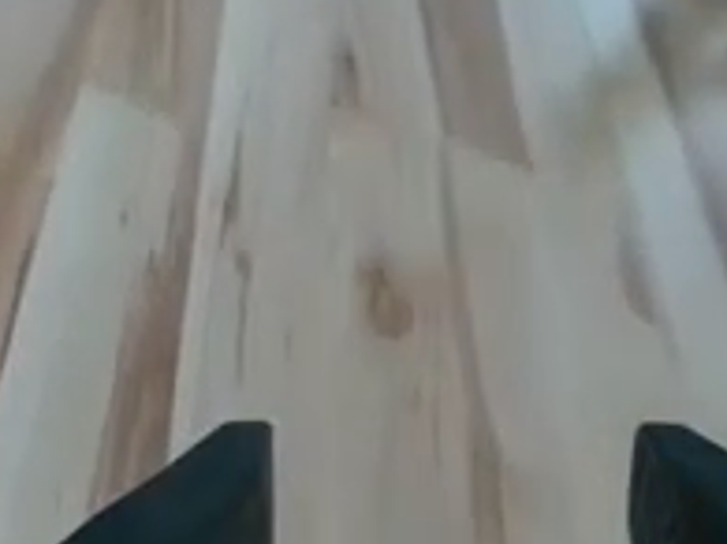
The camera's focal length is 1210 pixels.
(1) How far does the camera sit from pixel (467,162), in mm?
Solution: 465
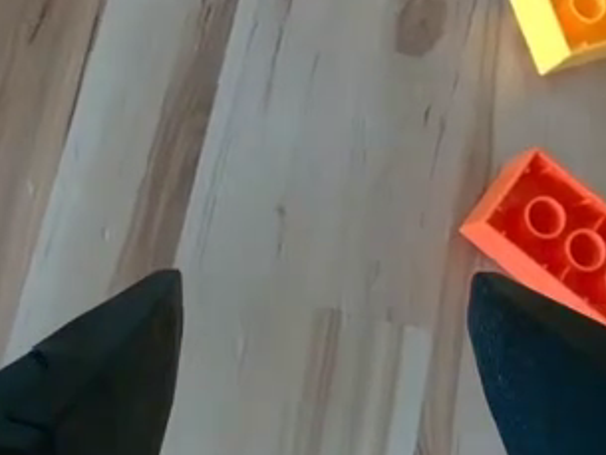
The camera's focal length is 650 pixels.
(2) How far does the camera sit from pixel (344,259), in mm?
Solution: 216
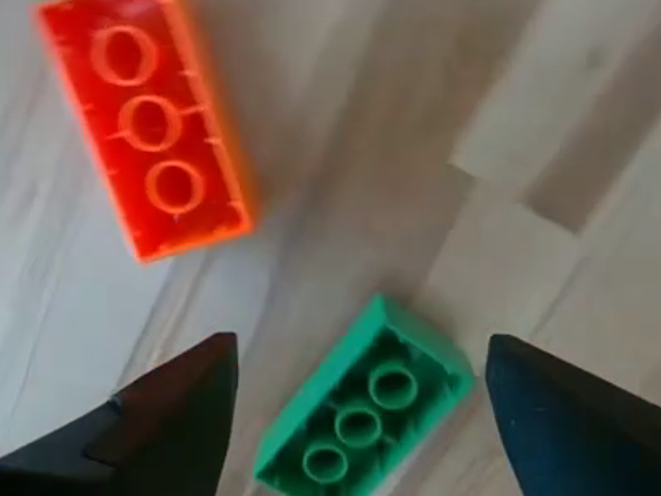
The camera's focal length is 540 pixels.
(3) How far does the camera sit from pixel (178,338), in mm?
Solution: 169
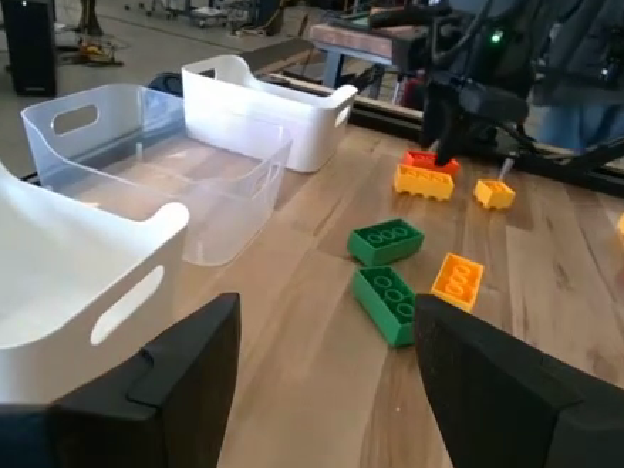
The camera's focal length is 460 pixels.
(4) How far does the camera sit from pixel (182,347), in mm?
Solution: 75
